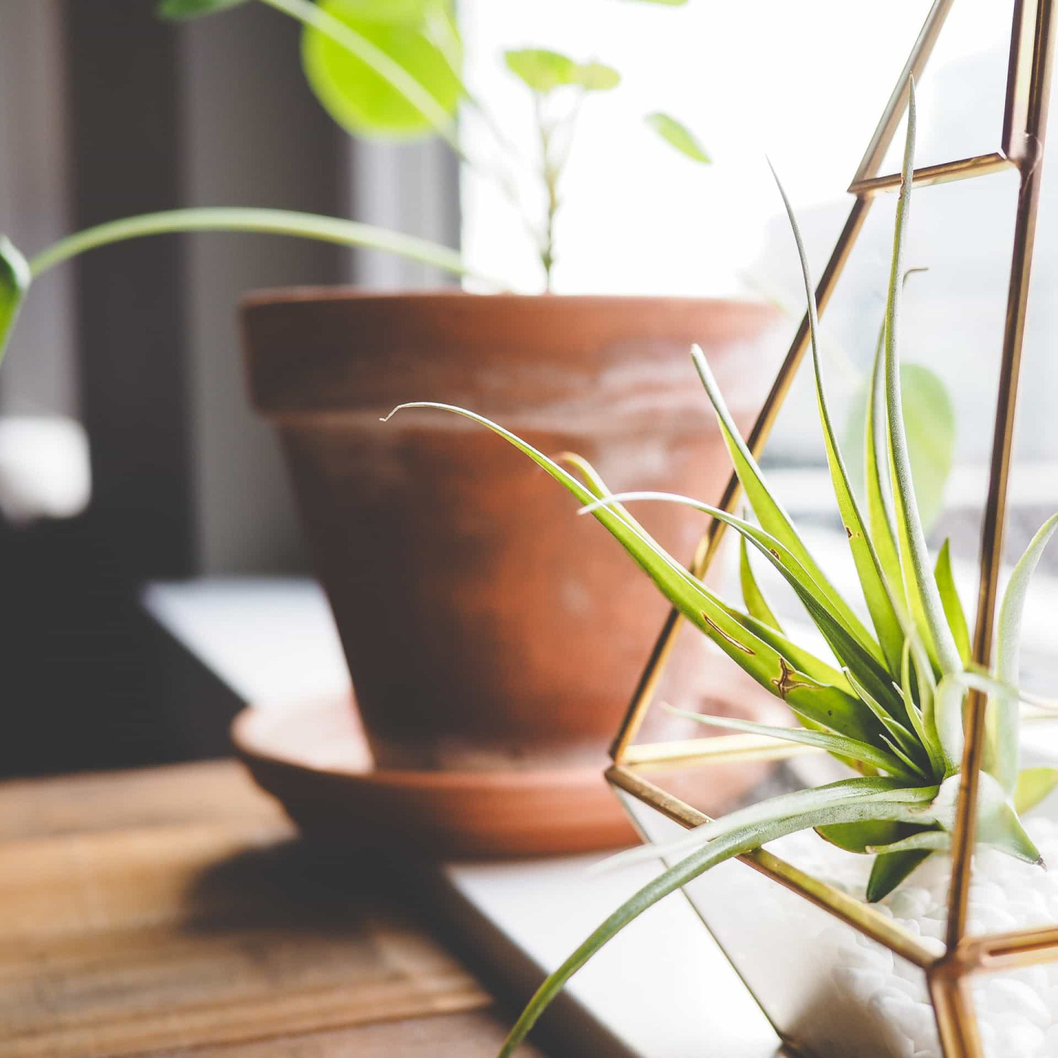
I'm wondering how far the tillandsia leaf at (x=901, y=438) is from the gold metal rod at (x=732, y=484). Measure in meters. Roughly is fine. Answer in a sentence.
The actual distance between the gold metal rod at (x=732, y=484) and the tillandsia leaf at (x=901, y=438) is close to 0.06 m.
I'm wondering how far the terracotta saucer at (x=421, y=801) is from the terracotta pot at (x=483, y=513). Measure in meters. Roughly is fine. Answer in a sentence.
The actual distance between the terracotta pot at (x=483, y=513) and the terracotta saucer at (x=421, y=801) is close to 0.08 m.
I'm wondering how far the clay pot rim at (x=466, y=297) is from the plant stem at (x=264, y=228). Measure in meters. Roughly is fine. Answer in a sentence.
The actual distance between the plant stem at (x=264, y=228) and the clay pot rim at (x=466, y=297) is close to 0.15 m.
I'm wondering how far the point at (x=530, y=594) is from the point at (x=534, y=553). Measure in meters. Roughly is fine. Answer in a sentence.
The actual distance between the point at (x=534, y=553) and the point at (x=530, y=594) is close to 0.01 m.
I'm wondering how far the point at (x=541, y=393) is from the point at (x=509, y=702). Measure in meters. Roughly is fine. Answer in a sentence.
The actual distance between the point at (x=509, y=702) and the point at (x=541, y=393) is close to 0.08 m.
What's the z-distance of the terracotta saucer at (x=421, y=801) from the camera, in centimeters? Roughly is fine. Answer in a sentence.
The terracotta saucer at (x=421, y=801) lies at roughly 50 cm from the camera.
